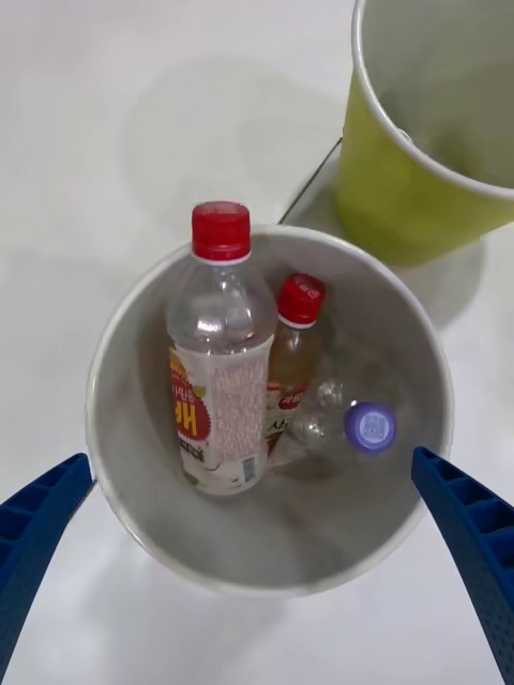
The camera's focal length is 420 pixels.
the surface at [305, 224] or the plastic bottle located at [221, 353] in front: The plastic bottle located at [221, 353]
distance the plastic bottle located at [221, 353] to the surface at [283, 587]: 13.3 cm
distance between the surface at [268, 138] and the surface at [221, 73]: 10.1 cm
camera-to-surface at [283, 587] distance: 22.9 cm
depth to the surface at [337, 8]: 51.0 cm
